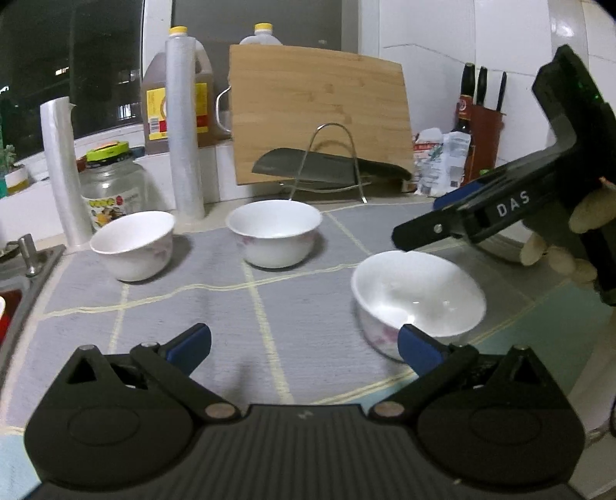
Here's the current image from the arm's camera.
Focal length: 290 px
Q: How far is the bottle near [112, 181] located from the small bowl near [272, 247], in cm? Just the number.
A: 26.9
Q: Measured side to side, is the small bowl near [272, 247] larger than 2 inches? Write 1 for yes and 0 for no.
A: 1
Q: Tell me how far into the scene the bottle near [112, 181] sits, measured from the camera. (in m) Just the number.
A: 0.336
